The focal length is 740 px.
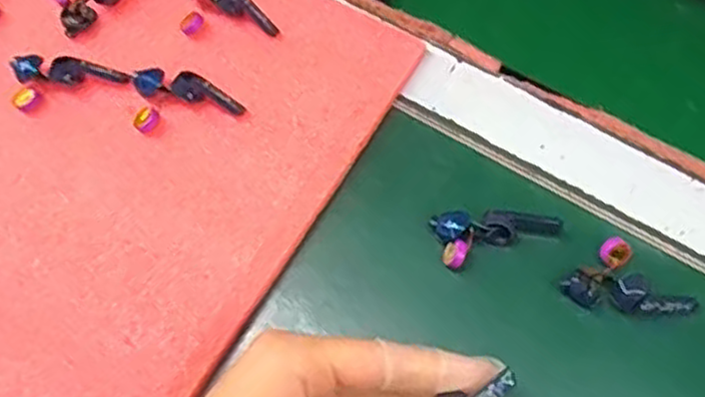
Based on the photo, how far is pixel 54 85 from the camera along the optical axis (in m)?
0.36

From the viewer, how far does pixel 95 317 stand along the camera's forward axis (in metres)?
0.32

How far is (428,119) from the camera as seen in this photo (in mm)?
344

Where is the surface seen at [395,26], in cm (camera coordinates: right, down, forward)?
(2.1, -8.5, 36.1)

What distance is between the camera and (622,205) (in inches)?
12.47

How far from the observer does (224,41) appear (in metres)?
0.36

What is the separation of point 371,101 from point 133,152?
0.11 meters

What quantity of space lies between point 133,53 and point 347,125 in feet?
0.36

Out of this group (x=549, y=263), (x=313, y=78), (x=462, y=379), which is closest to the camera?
(x=462, y=379)

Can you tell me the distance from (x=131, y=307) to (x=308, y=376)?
0.337 feet

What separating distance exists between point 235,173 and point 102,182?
59mm

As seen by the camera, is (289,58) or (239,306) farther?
(289,58)

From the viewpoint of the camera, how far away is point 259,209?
0.33 meters

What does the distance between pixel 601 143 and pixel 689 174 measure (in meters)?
0.04

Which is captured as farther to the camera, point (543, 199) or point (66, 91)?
point (66, 91)

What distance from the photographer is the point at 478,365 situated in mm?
266

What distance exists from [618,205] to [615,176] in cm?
1.4

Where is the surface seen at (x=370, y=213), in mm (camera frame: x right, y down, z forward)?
(8, 6, 328)

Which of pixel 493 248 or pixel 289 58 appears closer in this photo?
pixel 493 248

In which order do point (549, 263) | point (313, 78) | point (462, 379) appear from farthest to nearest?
point (313, 78)
point (549, 263)
point (462, 379)

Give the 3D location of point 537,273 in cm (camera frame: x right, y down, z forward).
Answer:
(7.9, 3.2, 30.8)

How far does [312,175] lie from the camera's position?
1.082 ft

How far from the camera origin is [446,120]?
34.3cm
